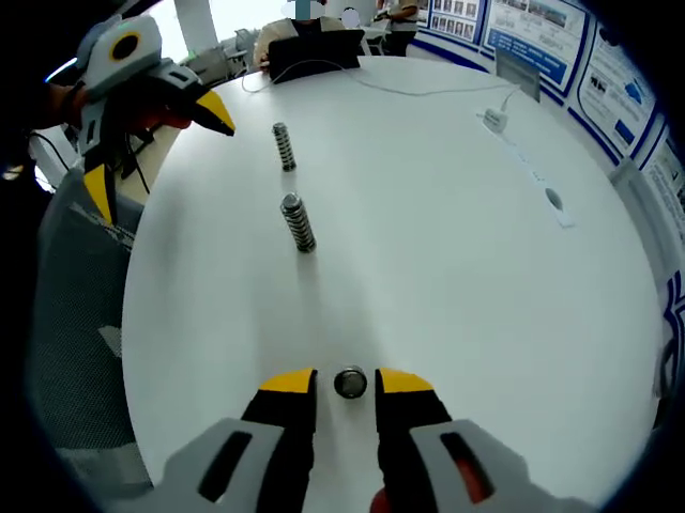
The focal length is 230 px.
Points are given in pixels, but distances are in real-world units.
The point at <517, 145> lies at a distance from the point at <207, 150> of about 521 millimetres.
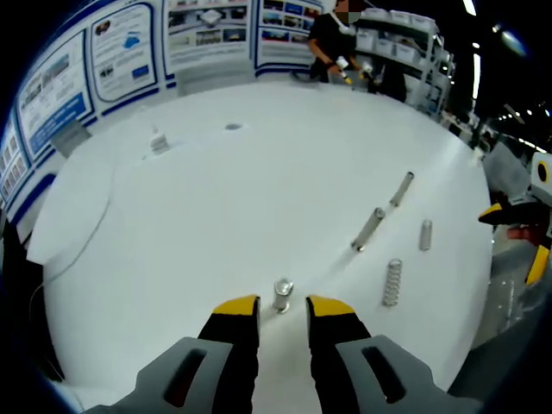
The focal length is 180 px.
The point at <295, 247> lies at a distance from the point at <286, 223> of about 32 millimetres.
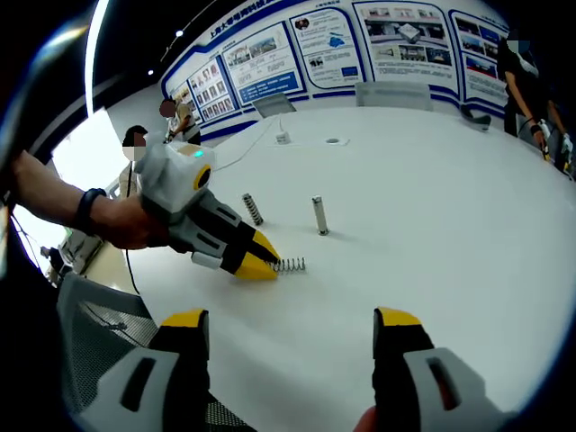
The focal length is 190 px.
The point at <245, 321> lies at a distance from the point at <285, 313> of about 49 millimetres.
